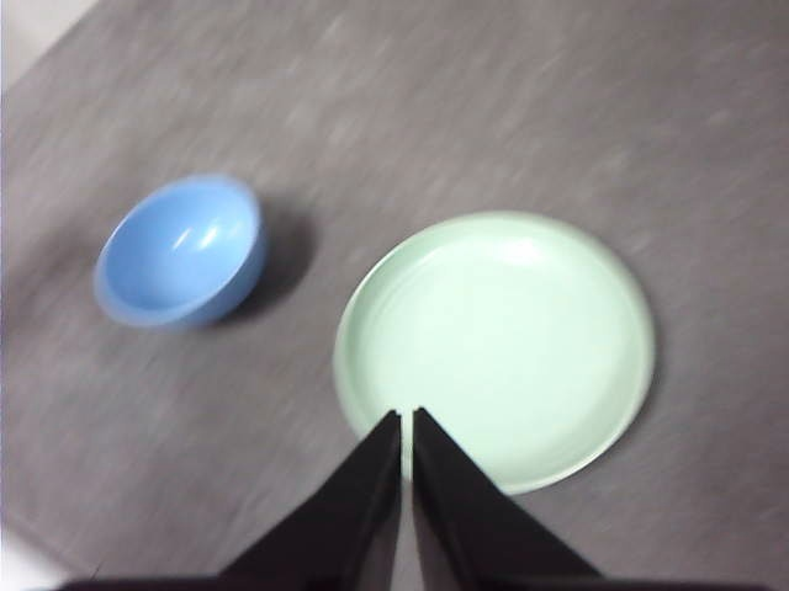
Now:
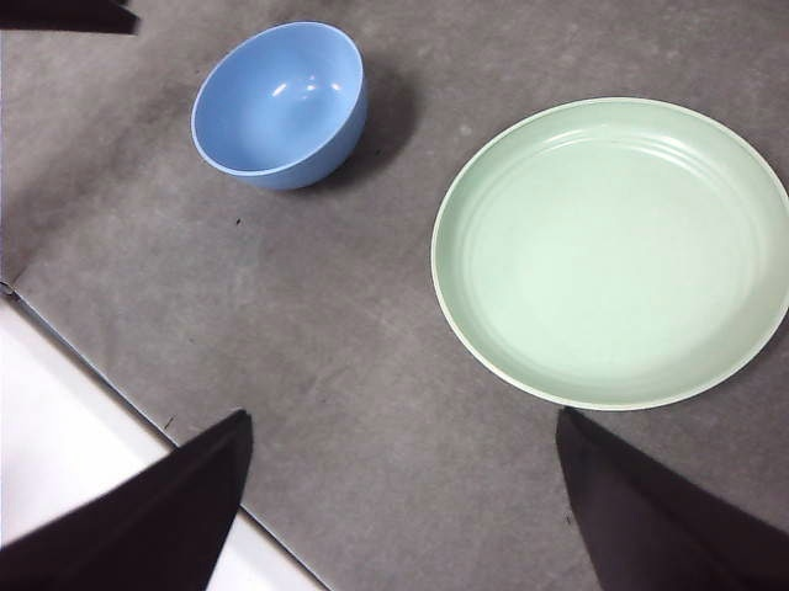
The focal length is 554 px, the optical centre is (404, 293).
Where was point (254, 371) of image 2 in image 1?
[178, 509]
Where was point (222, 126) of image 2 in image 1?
[131, 276]
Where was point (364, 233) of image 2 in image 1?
[275, 357]
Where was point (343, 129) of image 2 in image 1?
[245, 268]
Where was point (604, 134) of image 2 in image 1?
[471, 248]
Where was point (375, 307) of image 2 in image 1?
[292, 425]
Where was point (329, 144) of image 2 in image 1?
[234, 283]
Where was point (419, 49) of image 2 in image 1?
[310, 190]
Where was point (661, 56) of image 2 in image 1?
[508, 179]
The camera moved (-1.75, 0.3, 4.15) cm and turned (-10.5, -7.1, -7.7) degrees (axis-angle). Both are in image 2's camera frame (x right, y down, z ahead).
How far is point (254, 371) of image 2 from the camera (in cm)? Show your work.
Match in image 1: (178, 509)
Lens distortion: small
Without the rotation = (178, 509) rotated by (10.5, 7.1, 7.7) degrees = (245, 368)
Disparity in x = 245 - 254 = -9 px, too small to triangulate
Depth by eye ≈ 38.2 cm
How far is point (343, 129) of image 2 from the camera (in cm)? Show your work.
Match in image 1: (245, 268)
Lens distortion: small
Without the rotation = (245, 268) rotated by (10.5, 7.1, 7.7) degrees = (325, 150)
Disparity in y = 150 - 129 = 21 px
Pixels from centre = 150 - 293 = -143 px
Depth = (focal length * move down - pixels from centre * move ahead) / disparity = (554 * 0.3 - (-143) * 4.15) / 21 = (166.2 - (-593.45)) / 21 = 759.65 / 21 = 36.2 cm
